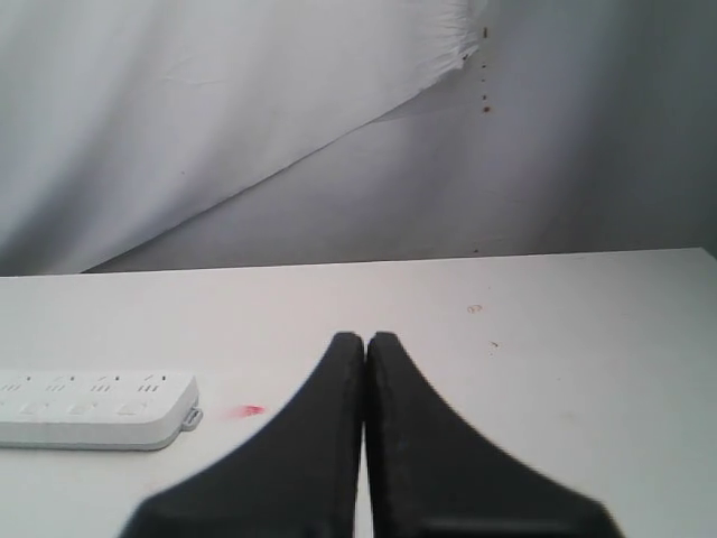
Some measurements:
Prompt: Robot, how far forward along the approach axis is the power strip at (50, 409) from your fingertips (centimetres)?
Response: approximately 26.2 centimetres

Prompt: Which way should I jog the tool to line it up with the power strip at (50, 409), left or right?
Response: left

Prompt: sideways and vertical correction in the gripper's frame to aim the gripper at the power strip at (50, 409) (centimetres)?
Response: left by 23.6 centimetres, then down by 19.7 centimetres

